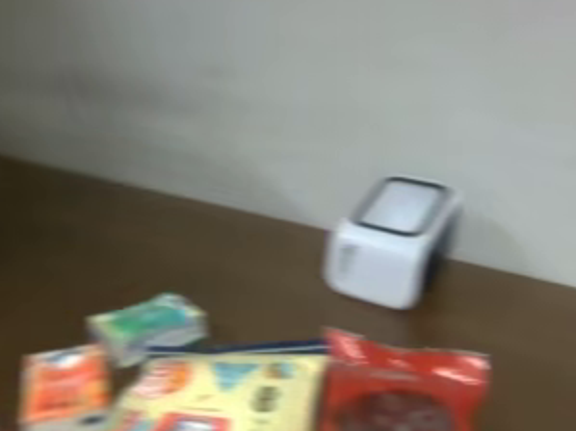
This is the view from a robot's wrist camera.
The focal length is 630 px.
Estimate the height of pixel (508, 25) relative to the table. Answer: approx. 24.3 cm
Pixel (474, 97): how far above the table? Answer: approx. 17.2 cm
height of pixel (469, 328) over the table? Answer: approx. 0.0 cm
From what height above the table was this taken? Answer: approx. 27.2 cm
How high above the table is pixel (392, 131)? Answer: approx. 12.7 cm
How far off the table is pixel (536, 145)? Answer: approx. 13.3 cm
